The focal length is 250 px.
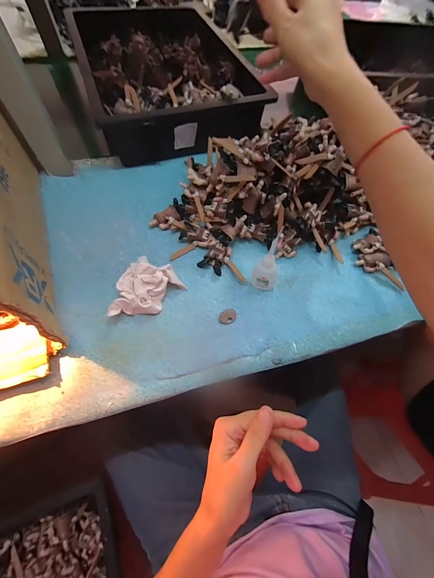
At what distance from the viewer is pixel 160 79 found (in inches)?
19.34

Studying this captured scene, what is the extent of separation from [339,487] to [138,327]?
47.9 cm

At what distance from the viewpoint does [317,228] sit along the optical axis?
402 millimetres

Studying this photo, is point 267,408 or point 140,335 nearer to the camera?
point 267,408

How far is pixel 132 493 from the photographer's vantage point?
433 mm

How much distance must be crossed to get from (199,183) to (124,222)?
13.5 cm

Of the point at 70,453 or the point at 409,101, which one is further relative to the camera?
the point at 70,453

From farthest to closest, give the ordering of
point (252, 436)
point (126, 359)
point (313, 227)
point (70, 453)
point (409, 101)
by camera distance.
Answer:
point (70, 453) > point (409, 101) > point (313, 227) > point (126, 359) > point (252, 436)

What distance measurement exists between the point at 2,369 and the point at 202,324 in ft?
0.78

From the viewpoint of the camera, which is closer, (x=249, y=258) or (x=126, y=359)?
(x=126, y=359)

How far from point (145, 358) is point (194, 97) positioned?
0.45 meters

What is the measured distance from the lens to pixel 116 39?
0.57 metres

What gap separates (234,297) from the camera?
36.6 cm

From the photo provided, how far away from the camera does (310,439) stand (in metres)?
0.23

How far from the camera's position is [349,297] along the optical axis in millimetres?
374

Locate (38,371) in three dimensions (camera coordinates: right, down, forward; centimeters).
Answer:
(-20.8, 9.6, 29.6)

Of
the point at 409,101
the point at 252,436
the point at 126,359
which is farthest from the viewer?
the point at 409,101

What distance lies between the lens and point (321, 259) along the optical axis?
403 mm

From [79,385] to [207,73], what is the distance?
1.936ft

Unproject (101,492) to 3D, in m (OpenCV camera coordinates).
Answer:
(-0.198, 0.351, 0.432)

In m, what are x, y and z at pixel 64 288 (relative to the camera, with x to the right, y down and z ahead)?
(-0.211, 0.000, 0.353)

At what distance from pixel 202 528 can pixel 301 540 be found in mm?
257

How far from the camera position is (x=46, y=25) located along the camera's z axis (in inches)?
23.23
